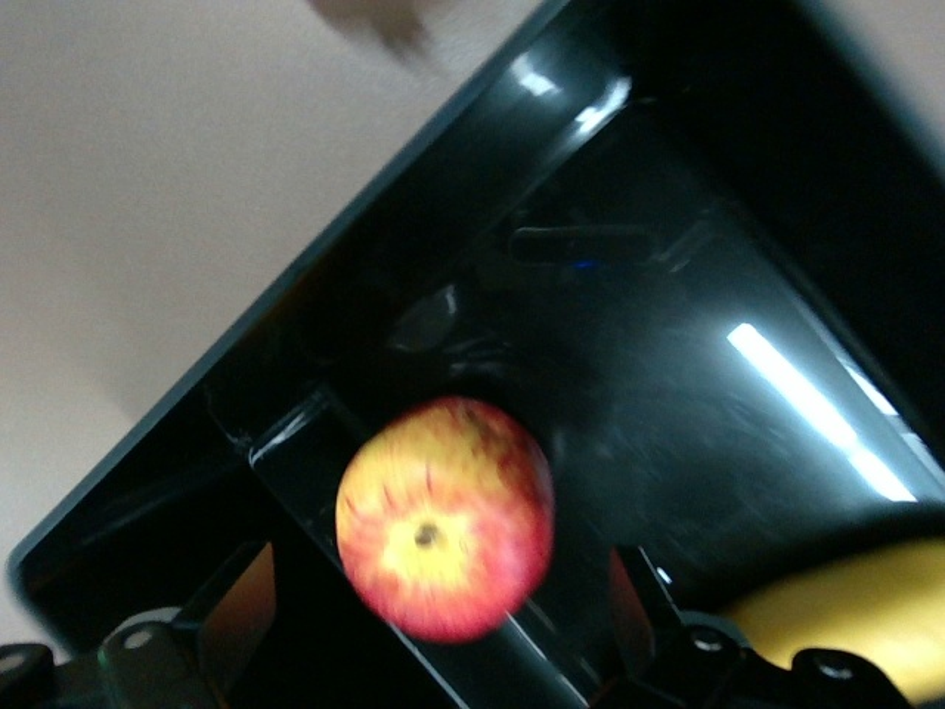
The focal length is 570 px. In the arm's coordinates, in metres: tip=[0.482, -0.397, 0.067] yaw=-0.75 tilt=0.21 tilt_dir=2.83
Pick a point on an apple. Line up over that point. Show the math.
Apple: at (445, 508)
Going straight down, the gripper lands at: (441, 577)
Offset right in the image ≈ 0.001 m
Offset up in the image ≈ 0.022 m
Image right, in the arm's axes = (cos(yaw), sin(yaw)) = (cos(-0.75), sin(-0.75)) = (0.732, -0.682)
Image up, in the arm's axes = (-sin(yaw), cos(yaw)) = (0.682, 0.732)
Move = offset right · image right + offset up · image up = 0.001 · (0.732, -0.682) + 0.022 · (0.682, 0.732) = (0.016, 0.015) m
New position = tip + move = (0.482, -0.397) + (0.016, 0.015) = (0.498, -0.382) m
Distance to move = √(0.016² + 0.015²) = 0.022 m
Lined up already (within 0.02 m)? 0.022 ≥ 0.02, so no
